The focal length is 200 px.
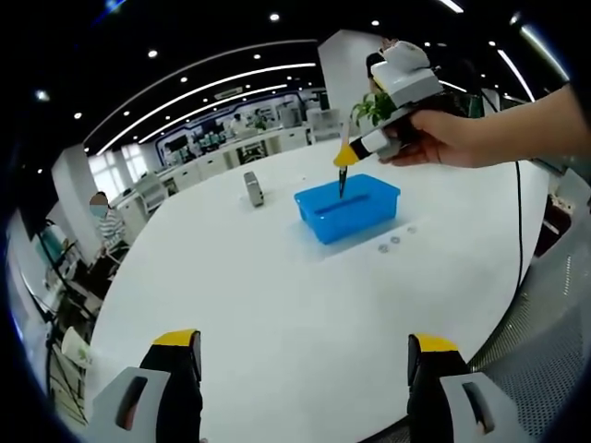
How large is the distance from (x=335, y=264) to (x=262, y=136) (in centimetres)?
289.3

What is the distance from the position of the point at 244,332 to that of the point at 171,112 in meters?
6.333

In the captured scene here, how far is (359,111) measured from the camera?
63.5 cm

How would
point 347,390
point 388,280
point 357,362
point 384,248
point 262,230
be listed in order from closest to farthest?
point 347,390 → point 357,362 → point 388,280 → point 384,248 → point 262,230

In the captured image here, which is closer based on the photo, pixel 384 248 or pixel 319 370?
pixel 319 370

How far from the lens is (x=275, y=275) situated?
28.2 cm

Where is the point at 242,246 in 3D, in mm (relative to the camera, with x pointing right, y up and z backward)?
(-122, -12, -358)

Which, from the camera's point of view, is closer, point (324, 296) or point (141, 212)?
point (324, 296)

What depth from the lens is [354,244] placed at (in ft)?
0.996

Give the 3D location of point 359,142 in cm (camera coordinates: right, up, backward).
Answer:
(6.5, 12.1, -21.3)

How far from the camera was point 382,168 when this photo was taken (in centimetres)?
56.2

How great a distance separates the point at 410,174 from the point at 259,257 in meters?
0.474

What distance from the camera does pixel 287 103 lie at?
4288 millimetres

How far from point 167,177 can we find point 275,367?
9.740ft

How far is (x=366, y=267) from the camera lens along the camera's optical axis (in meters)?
0.260

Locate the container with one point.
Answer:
[348, 209]

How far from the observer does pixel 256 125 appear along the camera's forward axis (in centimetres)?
446.5

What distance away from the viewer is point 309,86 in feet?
13.323
